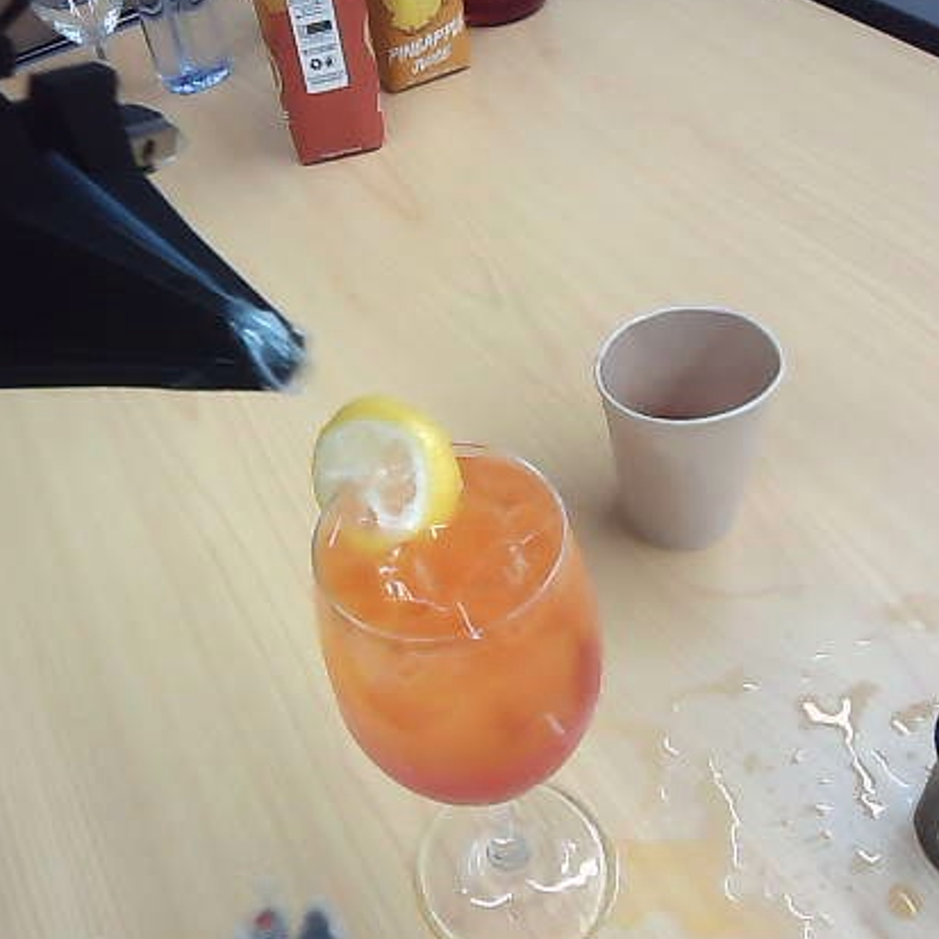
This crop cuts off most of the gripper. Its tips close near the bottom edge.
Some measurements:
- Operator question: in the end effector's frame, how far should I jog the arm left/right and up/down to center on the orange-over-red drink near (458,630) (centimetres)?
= 2.1 right and 6.4 down
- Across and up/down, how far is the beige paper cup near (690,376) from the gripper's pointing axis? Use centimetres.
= 13.7 right and 10.8 down
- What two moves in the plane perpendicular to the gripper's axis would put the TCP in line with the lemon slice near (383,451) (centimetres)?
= 0.3 right and 4.3 down
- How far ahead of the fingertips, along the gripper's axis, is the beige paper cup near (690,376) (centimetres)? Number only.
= 38.2
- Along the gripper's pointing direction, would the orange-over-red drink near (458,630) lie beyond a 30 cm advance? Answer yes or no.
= no
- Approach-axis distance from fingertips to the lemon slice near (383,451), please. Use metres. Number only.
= 0.179
